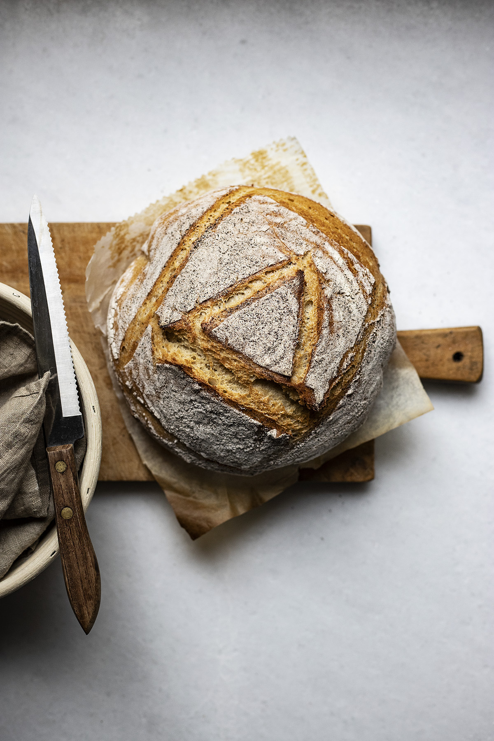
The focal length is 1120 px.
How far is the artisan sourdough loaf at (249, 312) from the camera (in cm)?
80.2
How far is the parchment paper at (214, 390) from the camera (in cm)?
88.6
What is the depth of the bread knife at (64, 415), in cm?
78.6
